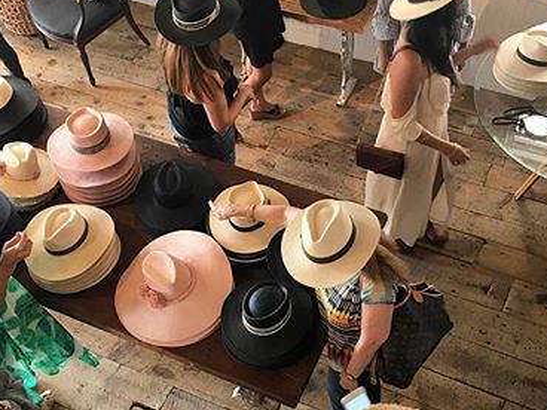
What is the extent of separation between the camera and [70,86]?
16.7 ft

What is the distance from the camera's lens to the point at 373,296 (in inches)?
93.6

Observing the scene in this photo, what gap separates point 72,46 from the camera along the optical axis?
5.41 m

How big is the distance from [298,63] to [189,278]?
2.61m

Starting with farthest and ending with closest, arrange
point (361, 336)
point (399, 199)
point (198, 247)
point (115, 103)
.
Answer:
point (115, 103) > point (399, 199) > point (198, 247) > point (361, 336)

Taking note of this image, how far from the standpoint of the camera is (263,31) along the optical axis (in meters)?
4.10

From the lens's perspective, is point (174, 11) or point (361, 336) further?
point (174, 11)

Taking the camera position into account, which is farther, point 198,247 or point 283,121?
point 283,121

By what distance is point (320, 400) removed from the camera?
11.3 ft

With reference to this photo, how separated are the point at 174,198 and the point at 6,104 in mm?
921

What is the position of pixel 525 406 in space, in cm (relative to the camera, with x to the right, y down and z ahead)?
(116, 93, 335)

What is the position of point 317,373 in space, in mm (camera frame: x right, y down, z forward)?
(213, 818, 3555)

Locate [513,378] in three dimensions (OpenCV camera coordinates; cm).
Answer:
(113, 82, 345)

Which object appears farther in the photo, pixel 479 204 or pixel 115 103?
pixel 115 103

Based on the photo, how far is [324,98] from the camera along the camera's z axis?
189 inches

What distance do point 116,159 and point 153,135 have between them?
5.50 ft

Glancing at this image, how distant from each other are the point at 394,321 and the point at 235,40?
3065 millimetres

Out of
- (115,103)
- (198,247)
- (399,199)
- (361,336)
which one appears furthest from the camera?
(115,103)

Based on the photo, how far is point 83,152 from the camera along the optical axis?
3.09 metres

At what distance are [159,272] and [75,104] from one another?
256 centimetres

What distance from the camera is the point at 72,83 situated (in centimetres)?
512

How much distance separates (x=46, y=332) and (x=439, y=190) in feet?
6.36

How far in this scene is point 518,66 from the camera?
332cm
